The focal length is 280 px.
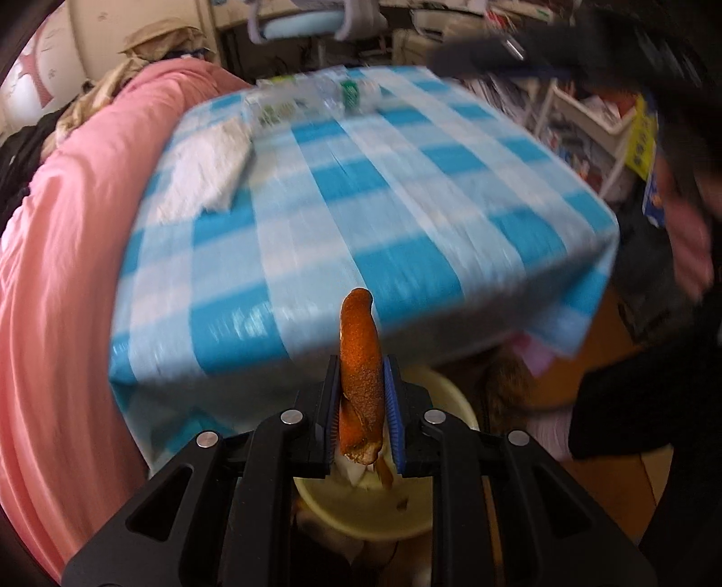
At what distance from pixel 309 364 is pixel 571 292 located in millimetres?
282

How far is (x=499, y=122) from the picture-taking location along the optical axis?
0.985ft

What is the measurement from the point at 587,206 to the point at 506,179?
0.102 metres

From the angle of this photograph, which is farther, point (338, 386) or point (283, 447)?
point (338, 386)

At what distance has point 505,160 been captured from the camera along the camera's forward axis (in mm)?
247

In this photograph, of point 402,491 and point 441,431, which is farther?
point 402,491

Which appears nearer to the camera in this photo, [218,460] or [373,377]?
[218,460]

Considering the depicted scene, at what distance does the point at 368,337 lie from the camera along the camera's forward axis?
0.397ft

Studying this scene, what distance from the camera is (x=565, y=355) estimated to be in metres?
0.281

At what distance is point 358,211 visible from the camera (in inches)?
8.00

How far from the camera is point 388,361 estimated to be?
114 millimetres

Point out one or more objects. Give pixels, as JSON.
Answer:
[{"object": "yellow bin", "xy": [446, 406]}]

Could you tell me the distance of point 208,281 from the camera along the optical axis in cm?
17.2

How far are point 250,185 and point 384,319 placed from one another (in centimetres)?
17.3

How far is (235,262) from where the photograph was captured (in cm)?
18.0

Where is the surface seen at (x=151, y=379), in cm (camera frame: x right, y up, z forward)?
(-14.0, -5.7, 14.3)

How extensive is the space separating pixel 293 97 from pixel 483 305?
11.34 inches

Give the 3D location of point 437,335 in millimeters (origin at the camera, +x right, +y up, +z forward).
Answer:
(59, -31, 205)
